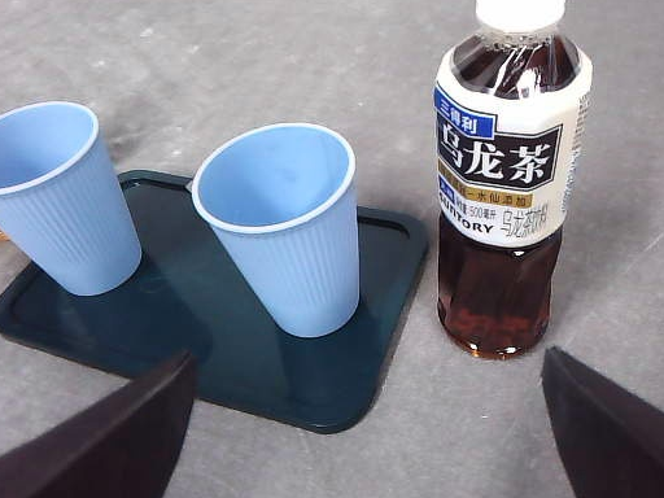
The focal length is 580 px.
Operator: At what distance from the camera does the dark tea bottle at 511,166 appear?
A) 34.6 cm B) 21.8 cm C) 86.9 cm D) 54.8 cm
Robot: B
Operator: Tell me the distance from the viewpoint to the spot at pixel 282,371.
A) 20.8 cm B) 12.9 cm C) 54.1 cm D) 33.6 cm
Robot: D
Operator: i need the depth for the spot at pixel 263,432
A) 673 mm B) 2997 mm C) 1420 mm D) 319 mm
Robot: D
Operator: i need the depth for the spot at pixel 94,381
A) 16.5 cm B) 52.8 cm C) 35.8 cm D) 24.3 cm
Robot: C
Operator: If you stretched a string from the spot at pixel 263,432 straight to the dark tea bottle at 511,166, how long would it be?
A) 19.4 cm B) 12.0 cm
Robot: A
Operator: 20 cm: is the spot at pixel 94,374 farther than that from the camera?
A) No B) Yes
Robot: B
